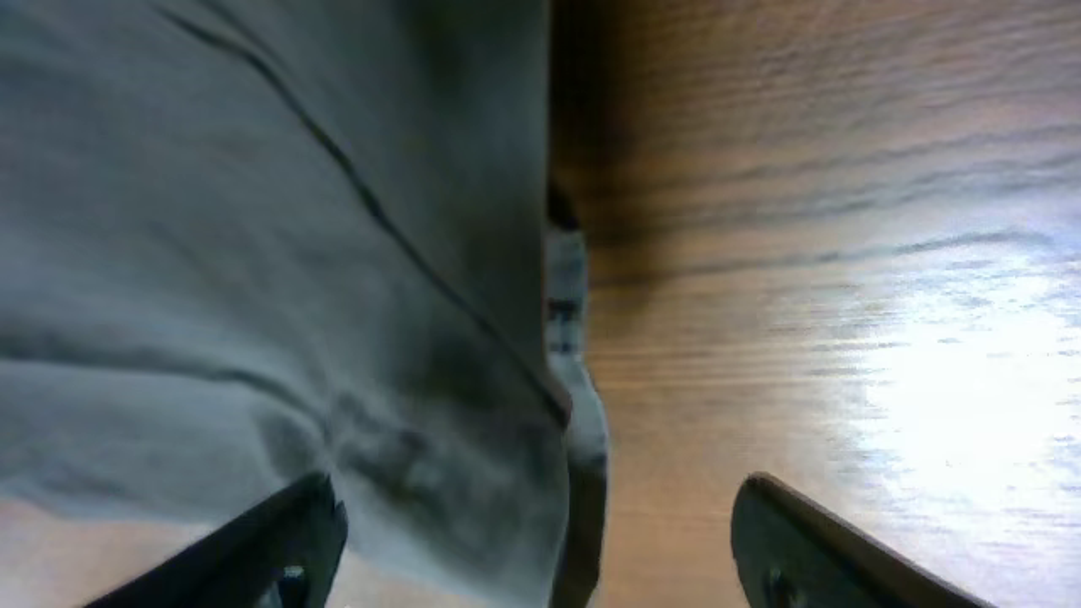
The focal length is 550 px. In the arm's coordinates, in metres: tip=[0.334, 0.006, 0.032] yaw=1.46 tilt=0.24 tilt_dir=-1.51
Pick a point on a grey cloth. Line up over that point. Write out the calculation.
Grey cloth: at (272, 154)
Spot straight below the gripper: (577, 370)
Offset right in the picture: about -0.070 m
Offset up in the picture: about 0.049 m
Picture right, in the arm's axes = (cos(yaw), sin(yaw)) = (cos(1.46), sin(1.46)) = (0.111, 0.994)
Picture up, in the arm's axes = (-sin(yaw), cos(yaw)) = (-0.994, 0.111)
Move = offset right * picture right + offset up * picture up = -0.070 * (0.111, 0.994) + 0.049 * (-0.994, 0.111) = (-0.056, -0.064) m
Target = tip + move = (0.334, 0.006) + (-0.056, -0.064) = (0.278, -0.058) m
Distance to move = sqrt((-0.056)^2 + (-0.064)^2) = 0.085 m
Lined up already (within 0.02 m)? 0.085 >= 0.02, so no
